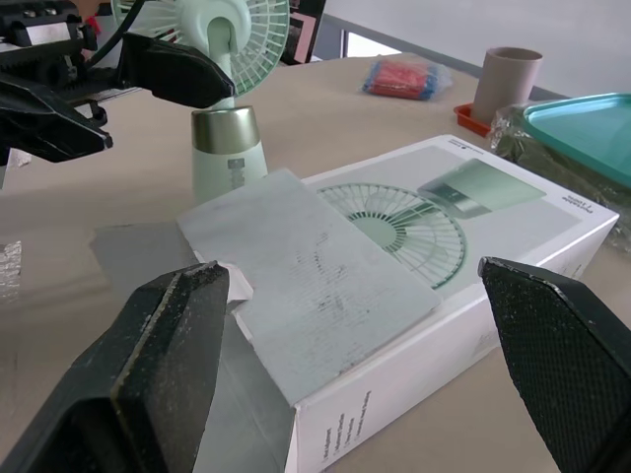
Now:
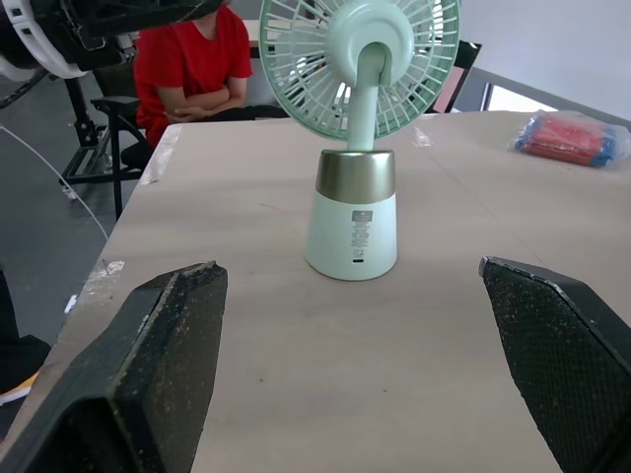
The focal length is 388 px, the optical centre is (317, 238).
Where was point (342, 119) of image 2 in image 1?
hidden
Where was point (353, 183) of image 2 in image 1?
[224, 137]
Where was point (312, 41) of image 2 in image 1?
[164, 16]
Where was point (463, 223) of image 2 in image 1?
[324, 159]
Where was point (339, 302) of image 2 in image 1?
hidden
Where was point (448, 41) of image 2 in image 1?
[280, 9]
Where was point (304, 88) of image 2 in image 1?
hidden
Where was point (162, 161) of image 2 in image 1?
hidden
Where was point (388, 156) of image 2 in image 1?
[248, 110]
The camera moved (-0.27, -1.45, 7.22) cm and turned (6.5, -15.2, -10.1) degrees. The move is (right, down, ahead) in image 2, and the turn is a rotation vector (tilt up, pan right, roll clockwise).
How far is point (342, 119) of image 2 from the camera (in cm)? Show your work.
Same point in image 1: hidden, so can't triangulate
Depth ≈ 28.4 cm
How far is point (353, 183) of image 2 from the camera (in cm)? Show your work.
Same point in image 1: (224, 137)
Lens distortion: small
With the camera's turn undone = (224, 137) rotated by (-6.5, 15.2, 10.1) degrees = (344, 179)
Shift in x = 344 - 353 = -9 px, too small to triangulate
Depth ≈ 28.5 cm
